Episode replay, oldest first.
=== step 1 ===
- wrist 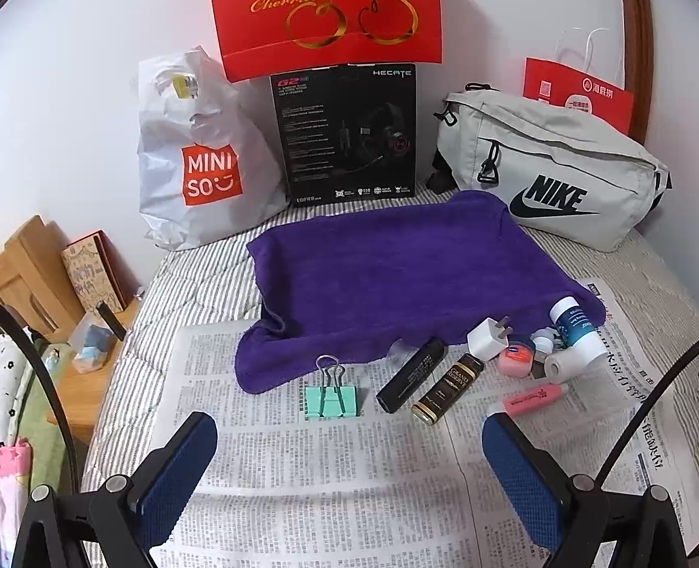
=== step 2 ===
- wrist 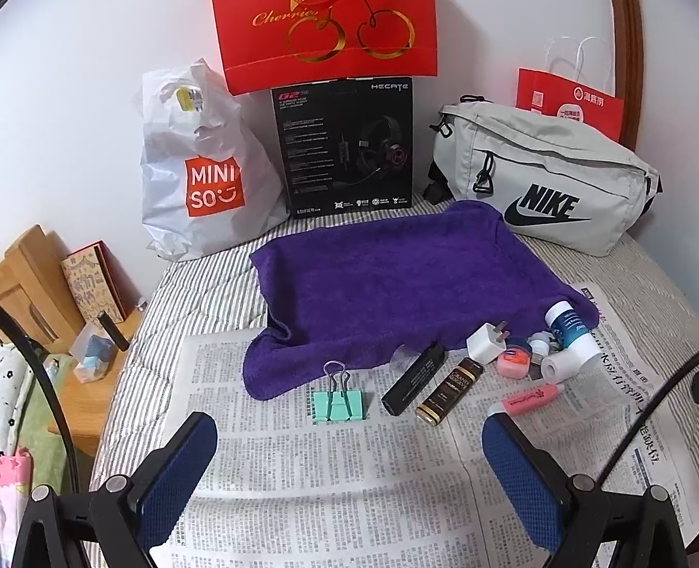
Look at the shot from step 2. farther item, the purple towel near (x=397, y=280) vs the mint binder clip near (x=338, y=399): The purple towel.
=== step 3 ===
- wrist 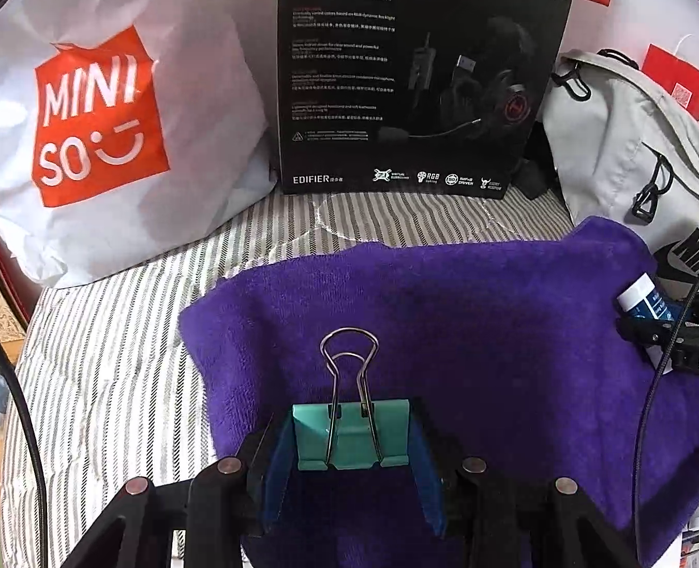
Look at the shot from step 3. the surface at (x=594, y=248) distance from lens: 19 cm.
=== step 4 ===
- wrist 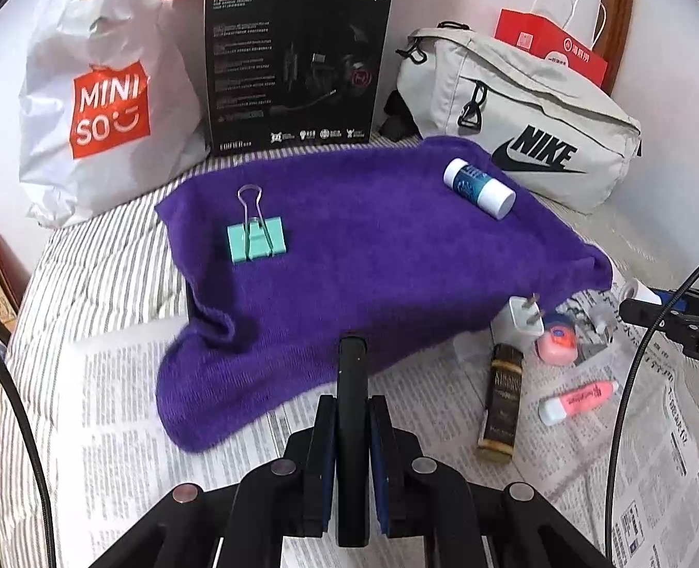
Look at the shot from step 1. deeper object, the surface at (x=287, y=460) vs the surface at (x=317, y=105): The surface at (x=317, y=105).
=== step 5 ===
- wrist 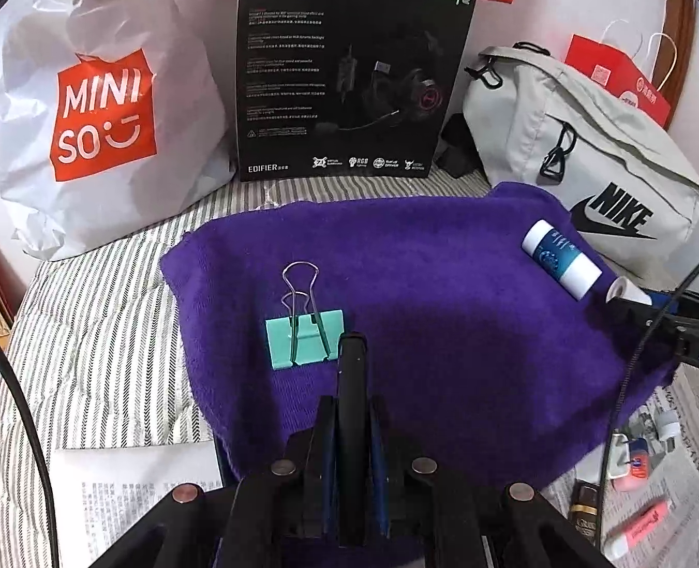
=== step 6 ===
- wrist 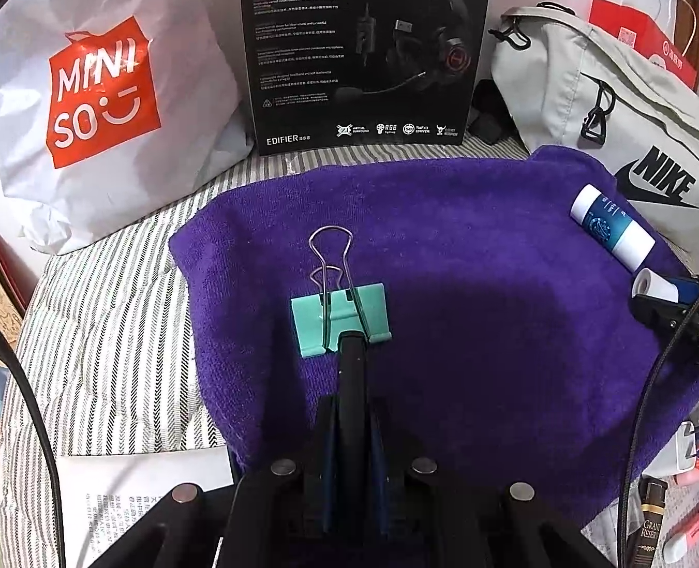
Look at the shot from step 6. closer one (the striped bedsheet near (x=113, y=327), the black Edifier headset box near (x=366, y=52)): The striped bedsheet.
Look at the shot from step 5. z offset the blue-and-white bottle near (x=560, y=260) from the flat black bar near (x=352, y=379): 12 cm.
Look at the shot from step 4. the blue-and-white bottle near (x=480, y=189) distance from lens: 30 cm.
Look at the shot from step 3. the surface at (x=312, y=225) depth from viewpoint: 23 cm.
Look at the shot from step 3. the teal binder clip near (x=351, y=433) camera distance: 10 cm.
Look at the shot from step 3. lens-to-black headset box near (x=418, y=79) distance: 19 cm.
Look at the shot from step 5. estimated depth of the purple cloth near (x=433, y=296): 21 cm.
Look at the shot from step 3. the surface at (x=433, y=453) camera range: 8 cm.
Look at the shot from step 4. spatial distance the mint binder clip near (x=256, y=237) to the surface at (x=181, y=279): 7 cm.
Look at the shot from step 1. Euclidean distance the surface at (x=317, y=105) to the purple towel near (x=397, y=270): 27 cm.
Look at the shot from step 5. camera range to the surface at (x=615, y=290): 18 cm.
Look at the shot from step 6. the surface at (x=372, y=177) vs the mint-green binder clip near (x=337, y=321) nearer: The mint-green binder clip near (x=337, y=321).
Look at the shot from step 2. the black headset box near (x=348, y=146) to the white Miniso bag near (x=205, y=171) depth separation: 8 cm.
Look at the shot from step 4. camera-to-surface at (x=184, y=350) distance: 14 cm.
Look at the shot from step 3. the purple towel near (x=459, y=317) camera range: 17 cm.
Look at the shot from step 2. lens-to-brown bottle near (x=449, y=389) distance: 26 cm.
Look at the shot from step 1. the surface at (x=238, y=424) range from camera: 25 cm.
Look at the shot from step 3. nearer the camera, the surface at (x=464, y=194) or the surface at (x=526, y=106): The surface at (x=526, y=106).
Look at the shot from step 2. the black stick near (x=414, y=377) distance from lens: 26 cm.
